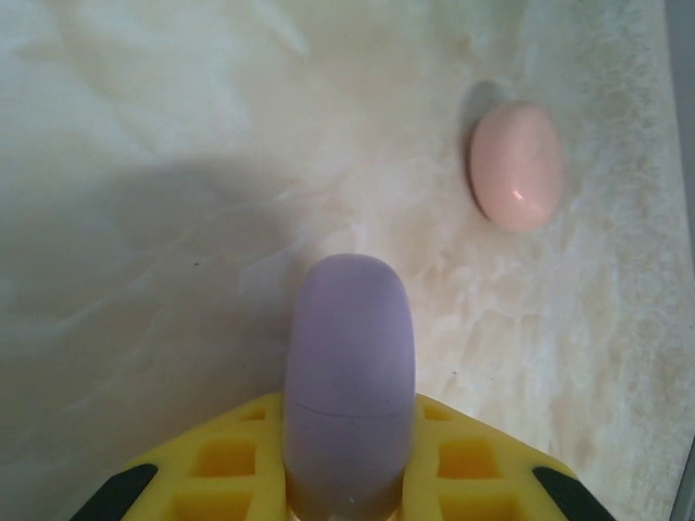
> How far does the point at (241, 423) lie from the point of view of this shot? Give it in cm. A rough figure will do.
8 centimetres
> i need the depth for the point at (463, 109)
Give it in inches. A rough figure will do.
6 inches
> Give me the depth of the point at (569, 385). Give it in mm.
216 millimetres
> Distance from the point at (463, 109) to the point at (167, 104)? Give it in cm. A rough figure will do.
11 centimetres
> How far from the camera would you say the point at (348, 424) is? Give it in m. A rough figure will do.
0.07 metres
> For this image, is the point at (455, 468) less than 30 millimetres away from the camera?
No
